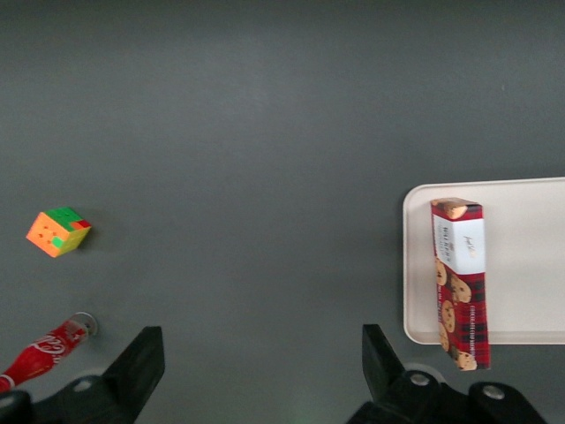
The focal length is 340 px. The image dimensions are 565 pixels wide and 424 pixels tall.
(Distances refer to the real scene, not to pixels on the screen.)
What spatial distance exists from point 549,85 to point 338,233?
0.361m

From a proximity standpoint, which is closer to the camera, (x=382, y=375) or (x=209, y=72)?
(x=382, y=375)

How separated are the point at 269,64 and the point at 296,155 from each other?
0.460 feet

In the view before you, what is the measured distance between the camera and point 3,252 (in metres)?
0.636

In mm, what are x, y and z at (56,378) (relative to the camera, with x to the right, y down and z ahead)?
(-456, 323, 681)

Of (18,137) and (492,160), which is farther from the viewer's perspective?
(18,137)

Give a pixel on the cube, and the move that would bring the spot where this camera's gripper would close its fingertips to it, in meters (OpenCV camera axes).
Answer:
[58, 230], offset (-0.360, -0.029, 0.396)

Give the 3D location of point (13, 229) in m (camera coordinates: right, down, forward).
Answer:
(-0.498, 0.023, 0.625)

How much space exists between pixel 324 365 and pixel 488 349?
26.2 centimetres

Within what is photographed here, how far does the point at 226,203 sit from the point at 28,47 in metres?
0.408

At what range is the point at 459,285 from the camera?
0.461m

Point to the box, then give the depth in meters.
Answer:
[460, 281], 0.457 meters

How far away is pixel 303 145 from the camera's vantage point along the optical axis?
532 mm

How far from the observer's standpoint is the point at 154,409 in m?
0.667

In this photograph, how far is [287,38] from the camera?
0.505 meters

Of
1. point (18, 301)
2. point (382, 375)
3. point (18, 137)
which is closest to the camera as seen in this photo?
point (382, 375)

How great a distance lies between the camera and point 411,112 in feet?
1.653

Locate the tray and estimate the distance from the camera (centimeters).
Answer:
(530,200), 50.5 centimeters

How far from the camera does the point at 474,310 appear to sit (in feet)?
1.498

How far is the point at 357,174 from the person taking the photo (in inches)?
20.88
